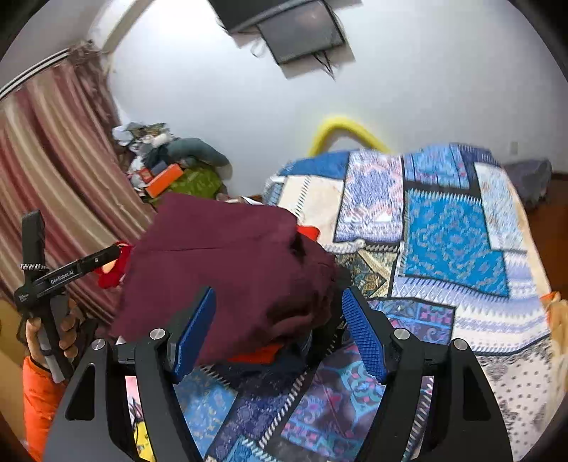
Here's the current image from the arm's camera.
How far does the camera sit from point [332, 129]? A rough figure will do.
Maybe 1.2 metres.

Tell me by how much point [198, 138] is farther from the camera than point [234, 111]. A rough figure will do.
Point [198, 138] sits 0.2 metres further back.

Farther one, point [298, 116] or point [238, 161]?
Point [238, 161], I'd say.

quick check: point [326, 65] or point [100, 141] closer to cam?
I'd say point [326, 65].

